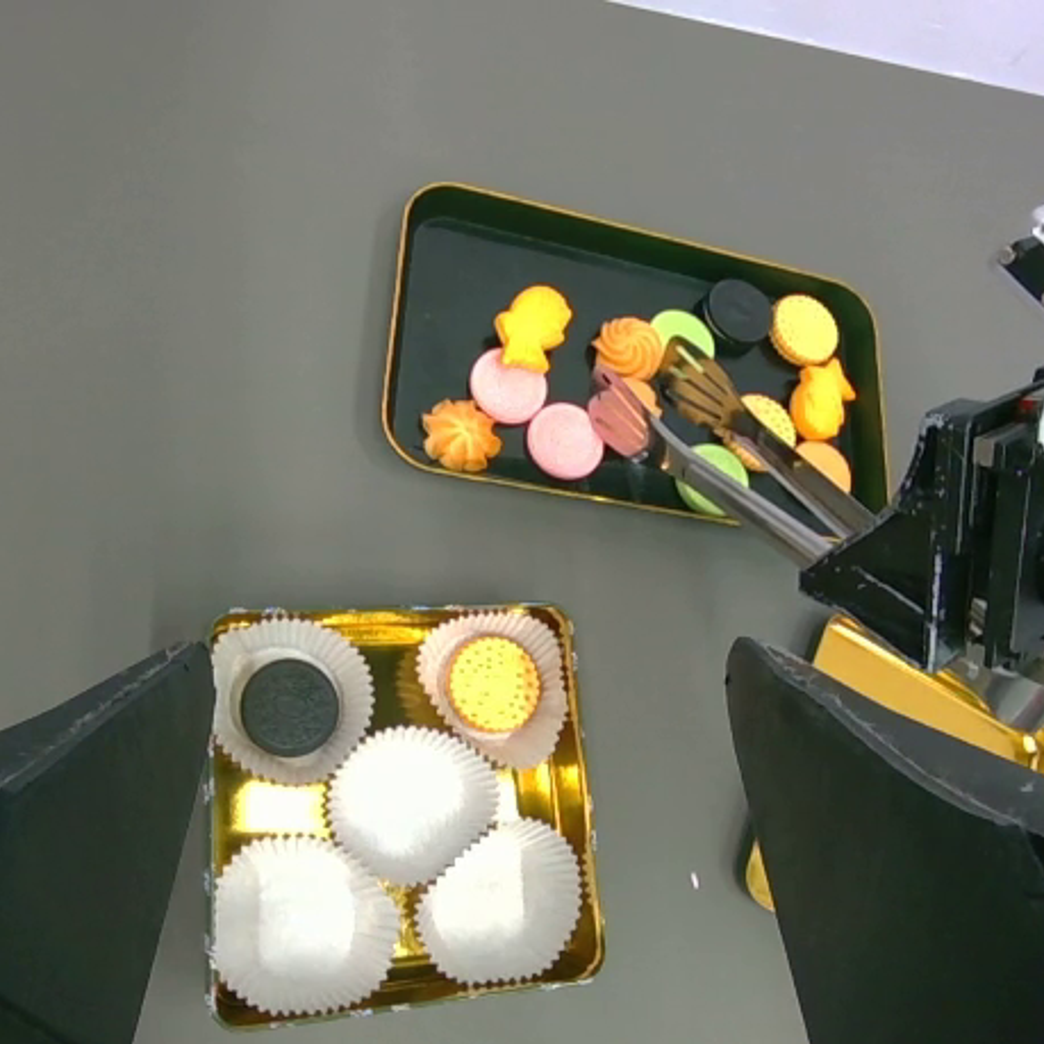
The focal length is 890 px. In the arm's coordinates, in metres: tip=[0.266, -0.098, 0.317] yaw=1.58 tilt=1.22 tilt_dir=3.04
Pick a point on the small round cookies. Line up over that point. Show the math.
Small round cookies: pixel (565, 437)
Spot straight below the gripper: (300, 784)
Offset right in the image ≈ 0.137 m
Offset up in the image ≈ 0.192 m
Image right, in the arm's axes = (cos(yaw), sin(yaw)) = (cos(1.58), sin(1.58)) = (-0.009, 1.000)
Image up, in the arm's axes = (-sin(yaw), cos(yaw)) = (-1.000, -0.009)
Move = offset right * image right + offset up * image up = 0.137 * (-0.009, 1.000) + 0.192 * (-1.000, -0.009) = (-0.193, 0.135) m
Goal = tip + move = (0.266, -0.098) + (-0.193, 0.135) = (0.073, 0.037) m
Length of the move = sqrt((-0.193)^2 + 0.135^2) = 0.236 m
Already lined up (within 0.02 m)? 0.236 >= 0.02, so no
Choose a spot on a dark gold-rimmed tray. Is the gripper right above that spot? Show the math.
Dark gold-rimmed tray: pixel (474, 274)
Spot straight below the gripper: (300, 784)
Offset right in the image ≈ 0.085 m
Offset up in the image ≈ 0.296 m
Image right, in the arm's axes = (cos(yaw), sin(yaw)) = (cos(1.58), sin(1.58)) = (-0.009, 1.000)
Image up, in the arm's axes = (-sin(yaw), cos(yaw)) = (-1.000, -0.009)
Move = offset right * image right + offset up * image up = 0.085 * (-0.009, 1.000) + 0.296 * (-1.000, -0.009) = (-0.297, 0.082) m
Goal = tip + move = (0.266, -0.098) + (-0.297, 0.082) = (-0.031, -0.016) m
Length of the move = sqrt((-0.297)^2 + 0.082^2) = 0.308 m
Lined up (within 0.02 m)? 0.308 >= 0.02, so no
